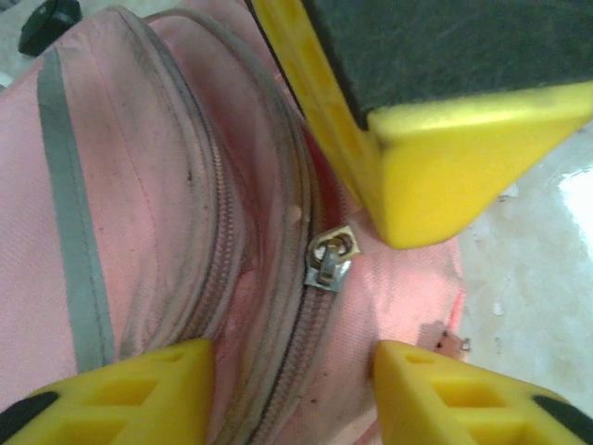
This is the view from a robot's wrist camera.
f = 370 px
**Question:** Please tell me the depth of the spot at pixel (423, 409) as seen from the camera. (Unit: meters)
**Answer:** 0.062 meters

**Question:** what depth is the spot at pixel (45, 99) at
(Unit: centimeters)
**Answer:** 11.8 centimeters

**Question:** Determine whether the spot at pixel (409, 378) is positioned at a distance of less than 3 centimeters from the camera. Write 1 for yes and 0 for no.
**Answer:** 0

